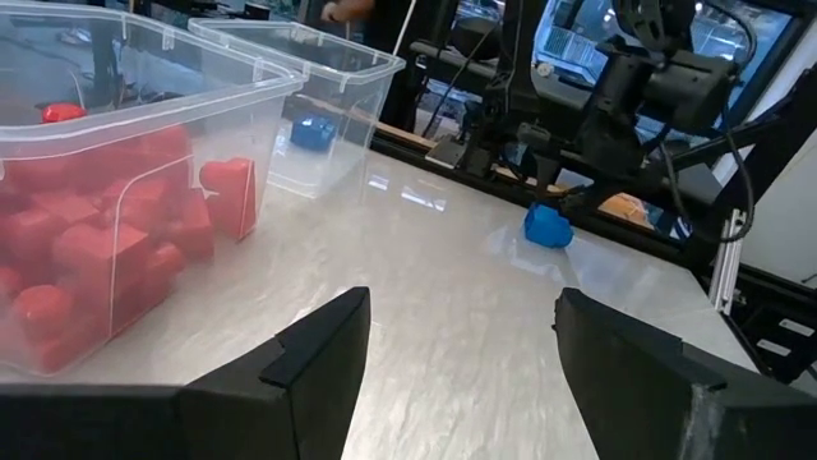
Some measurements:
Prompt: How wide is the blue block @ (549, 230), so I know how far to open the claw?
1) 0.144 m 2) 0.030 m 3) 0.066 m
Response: 3) 0.066 m

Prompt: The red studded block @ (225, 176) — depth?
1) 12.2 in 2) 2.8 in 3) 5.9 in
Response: 1) 12.2 in

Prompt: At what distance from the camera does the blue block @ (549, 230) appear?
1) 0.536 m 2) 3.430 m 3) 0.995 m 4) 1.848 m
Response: 1) 0.536 m

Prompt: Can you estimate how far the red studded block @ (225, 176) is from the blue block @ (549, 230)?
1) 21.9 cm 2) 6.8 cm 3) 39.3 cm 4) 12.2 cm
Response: 3) 39.3 cm

